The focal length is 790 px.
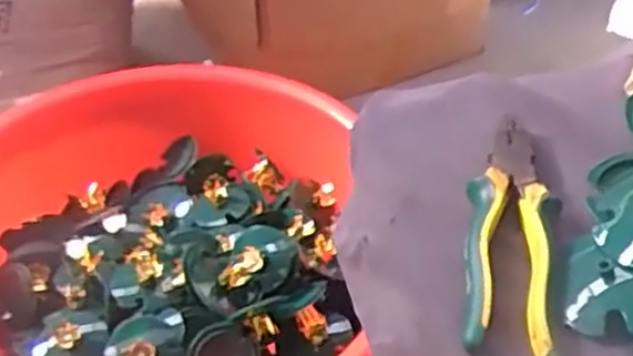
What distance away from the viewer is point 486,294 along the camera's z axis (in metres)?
0.45

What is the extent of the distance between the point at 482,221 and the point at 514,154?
0.07m

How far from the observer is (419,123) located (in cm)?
58.1

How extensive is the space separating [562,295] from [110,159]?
79.5 centimetres

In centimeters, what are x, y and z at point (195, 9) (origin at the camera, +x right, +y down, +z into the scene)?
(-20.8, -29.3, 138.2)

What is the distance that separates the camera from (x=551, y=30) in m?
1.61

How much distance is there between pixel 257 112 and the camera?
1093mm

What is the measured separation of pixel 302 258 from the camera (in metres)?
0.95

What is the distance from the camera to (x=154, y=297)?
90.1 centimetres

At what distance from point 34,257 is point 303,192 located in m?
0.35

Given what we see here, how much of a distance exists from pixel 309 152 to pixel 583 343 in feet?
2.29

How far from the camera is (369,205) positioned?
0.54m

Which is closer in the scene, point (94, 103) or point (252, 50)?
point (94, 103)

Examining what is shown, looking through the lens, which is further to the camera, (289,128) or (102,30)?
(102,30)

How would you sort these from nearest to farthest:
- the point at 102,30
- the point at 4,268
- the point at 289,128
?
the point at 4,268
the point at 289,128
the point at 102,30

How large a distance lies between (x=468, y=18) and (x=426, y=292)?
854 millimetres

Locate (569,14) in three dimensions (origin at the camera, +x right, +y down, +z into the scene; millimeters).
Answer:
(531, -343, 1601)

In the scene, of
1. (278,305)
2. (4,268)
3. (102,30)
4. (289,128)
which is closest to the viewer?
(278,305)

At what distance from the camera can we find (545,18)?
1607 mm

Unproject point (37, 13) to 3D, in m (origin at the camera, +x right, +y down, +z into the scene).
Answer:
(-0.387, -0.230, 1.132)

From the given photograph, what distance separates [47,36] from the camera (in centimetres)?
116.4

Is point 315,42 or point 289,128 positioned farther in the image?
point 315,42

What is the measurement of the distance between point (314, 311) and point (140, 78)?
1.382ft
